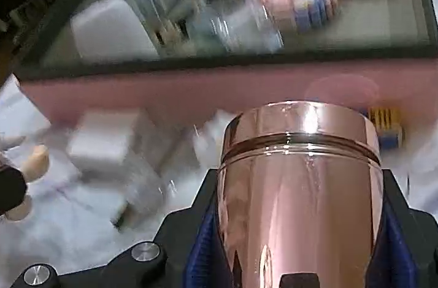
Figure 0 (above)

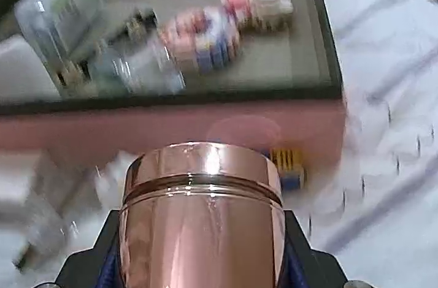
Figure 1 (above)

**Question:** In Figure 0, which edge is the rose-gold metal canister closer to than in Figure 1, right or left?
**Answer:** Right.

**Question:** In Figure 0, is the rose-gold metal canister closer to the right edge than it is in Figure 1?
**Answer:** Yes.

